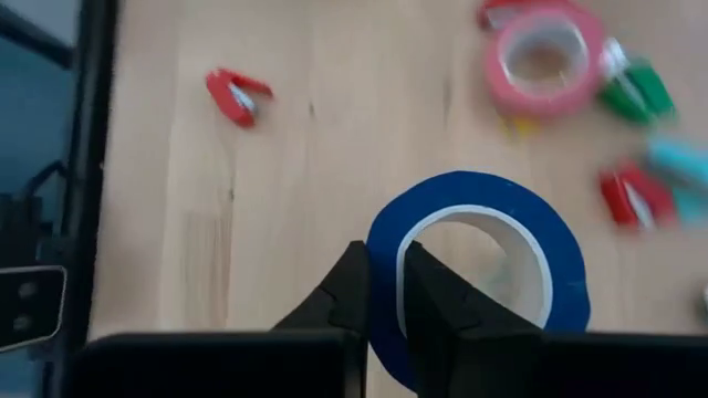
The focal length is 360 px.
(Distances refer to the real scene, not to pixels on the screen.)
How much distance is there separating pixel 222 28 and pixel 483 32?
0.178 m

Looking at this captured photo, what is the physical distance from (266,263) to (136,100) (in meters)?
0.148

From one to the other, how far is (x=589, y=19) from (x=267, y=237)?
221 millimetres

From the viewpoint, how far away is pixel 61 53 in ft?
0.840

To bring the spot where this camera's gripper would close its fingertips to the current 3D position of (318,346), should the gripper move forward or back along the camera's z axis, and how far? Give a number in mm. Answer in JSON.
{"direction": "back", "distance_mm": 75}

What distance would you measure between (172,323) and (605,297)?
26.6 cm

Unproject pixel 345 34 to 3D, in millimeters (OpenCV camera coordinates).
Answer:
(-5, -111, 241)

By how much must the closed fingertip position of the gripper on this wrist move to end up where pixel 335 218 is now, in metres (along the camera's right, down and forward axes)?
(-0.022, -0.007, 0.118)

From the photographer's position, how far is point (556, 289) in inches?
4.20

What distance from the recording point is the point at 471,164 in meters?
0.224

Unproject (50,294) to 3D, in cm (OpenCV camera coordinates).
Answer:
(-18.2, 5.7, 21.3)

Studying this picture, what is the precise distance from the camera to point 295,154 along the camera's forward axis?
23.4cm

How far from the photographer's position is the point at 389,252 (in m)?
0.105

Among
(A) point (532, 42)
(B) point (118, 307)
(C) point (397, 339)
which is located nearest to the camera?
(C) point (397, 339)

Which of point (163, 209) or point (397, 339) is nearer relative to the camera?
point (397, 339)

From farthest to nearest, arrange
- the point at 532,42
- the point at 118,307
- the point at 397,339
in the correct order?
the point at 118,307 → the point at 532,42 → the point at 397,339

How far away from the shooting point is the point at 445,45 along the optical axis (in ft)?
0.768

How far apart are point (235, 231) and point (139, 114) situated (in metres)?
0.109

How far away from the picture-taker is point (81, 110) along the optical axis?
249 millimetres

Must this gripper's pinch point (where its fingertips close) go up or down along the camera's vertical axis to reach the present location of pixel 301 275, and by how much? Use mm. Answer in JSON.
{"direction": "down", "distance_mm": 29}

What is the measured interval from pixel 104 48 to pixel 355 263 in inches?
10.83

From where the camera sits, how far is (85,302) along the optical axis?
23.4cm

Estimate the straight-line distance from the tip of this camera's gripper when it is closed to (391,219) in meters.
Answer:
0.013

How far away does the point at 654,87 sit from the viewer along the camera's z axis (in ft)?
0.669

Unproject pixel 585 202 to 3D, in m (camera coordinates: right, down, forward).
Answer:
(0.140, 0.002, 0.215)

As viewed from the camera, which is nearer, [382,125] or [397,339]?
[397,339]

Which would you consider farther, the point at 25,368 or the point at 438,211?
the point at 25,368
